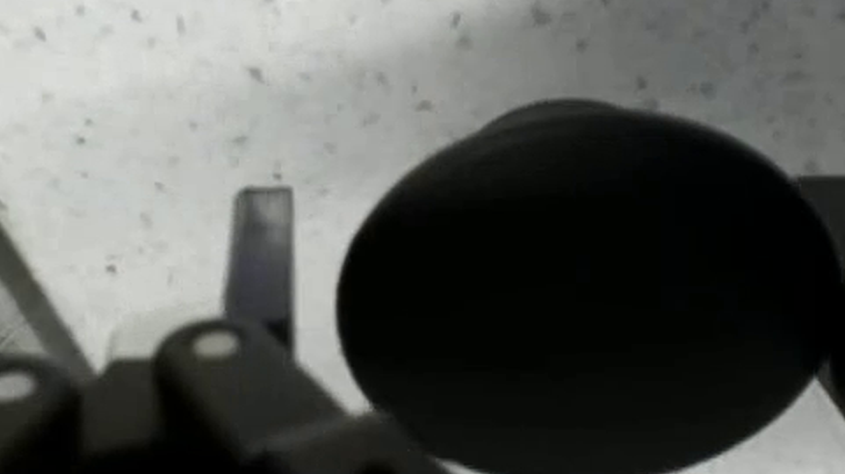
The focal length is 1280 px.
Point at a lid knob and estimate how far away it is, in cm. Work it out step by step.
Pixel: (587, 302)
Edge pixels: (348, 250), (830, 346)
Size in pixels = sqrt((830 - 348)**2 + (346 - 250)**2) = 491 px
True size ~ 5.8 cm
Depth = focal length * true size / size in pixels = 1280 * 5.8 / 491 = 15.1 cm
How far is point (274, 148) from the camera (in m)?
0.225
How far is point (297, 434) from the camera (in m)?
0.100
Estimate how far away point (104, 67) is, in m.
0.218
